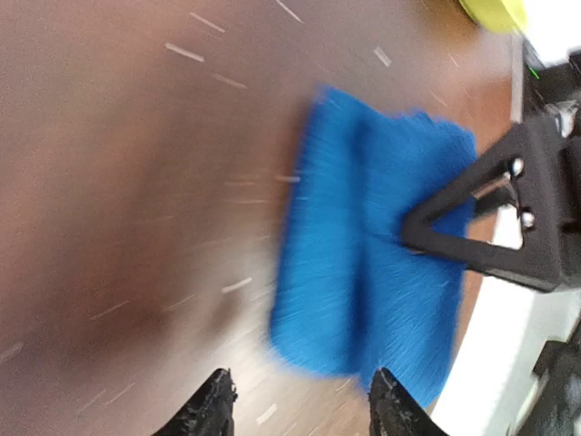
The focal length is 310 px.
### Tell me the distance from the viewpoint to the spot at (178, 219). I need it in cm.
About 13.3 cm.

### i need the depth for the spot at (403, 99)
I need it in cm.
About 19.3 cm.

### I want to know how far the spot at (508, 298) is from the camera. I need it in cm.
About 25.1 cm.

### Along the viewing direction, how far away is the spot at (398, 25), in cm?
About 19.7 cm.

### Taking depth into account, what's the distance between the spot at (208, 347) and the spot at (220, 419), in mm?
About 61 mm.

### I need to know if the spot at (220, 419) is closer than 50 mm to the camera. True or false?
False.

